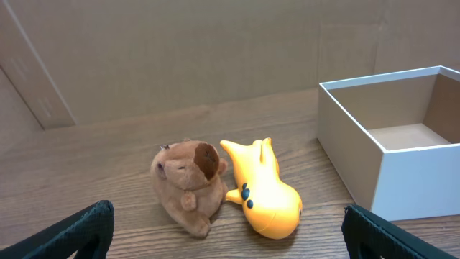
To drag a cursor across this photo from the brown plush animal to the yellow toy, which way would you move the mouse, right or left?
right

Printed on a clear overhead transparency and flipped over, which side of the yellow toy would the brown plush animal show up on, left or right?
right

